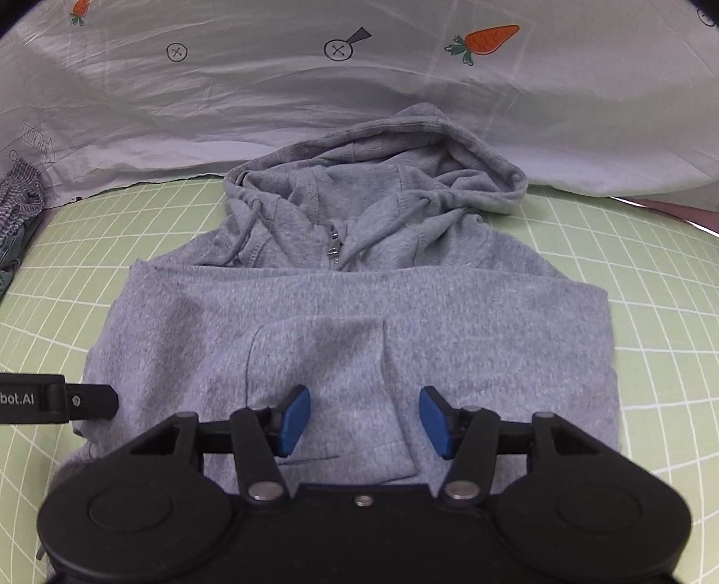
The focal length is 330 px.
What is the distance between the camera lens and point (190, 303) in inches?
6.98

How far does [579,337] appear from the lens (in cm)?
17.8

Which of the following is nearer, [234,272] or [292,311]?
[292,311]

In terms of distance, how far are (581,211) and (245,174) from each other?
353mm

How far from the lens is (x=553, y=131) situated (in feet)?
0.905

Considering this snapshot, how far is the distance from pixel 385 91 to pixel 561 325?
27.4 cm

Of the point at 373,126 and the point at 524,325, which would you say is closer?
the point at 524,325

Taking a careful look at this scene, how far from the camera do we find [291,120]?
1.070ft

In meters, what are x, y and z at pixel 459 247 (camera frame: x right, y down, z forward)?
(0.069, -0.047, 0.239)

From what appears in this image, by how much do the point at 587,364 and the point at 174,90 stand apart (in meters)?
0.488

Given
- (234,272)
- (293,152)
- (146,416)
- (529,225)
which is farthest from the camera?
(293,152)

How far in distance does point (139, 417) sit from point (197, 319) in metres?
0.065

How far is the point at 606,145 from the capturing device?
265 mm

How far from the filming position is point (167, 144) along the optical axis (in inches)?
13.63

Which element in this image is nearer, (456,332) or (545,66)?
(456,332)

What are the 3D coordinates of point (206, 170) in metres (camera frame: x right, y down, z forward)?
(-0.197, -0.171, 0.348)

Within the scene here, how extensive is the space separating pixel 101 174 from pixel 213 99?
24.3cm

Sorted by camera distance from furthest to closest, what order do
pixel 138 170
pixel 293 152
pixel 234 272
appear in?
pixel 138 170
pixel 293 152
pixel 234 272

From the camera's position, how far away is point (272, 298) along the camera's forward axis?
0.604 feet

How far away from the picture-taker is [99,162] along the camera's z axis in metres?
0.356

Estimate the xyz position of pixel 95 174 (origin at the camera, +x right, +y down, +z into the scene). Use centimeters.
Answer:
(-43.0, -21.7, 36.3)

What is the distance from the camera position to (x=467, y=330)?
7.05 inches

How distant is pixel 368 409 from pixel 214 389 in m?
0.075
